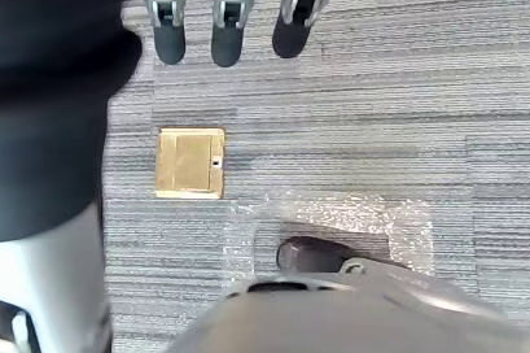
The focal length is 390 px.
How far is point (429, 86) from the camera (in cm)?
58.8
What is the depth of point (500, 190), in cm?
55.5
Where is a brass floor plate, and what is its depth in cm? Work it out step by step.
Pixel: (189, 162)
Opposite edges: (189, 127), (189, 197)
Size in the image = 197 − 127 = 70 px
Physical size ≈ 11.1 cm
Distance = focal length × physical size ÷ size in the image = 390 × 11.1 ÷ 70 = 61.8 cm
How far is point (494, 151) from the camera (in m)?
0.563
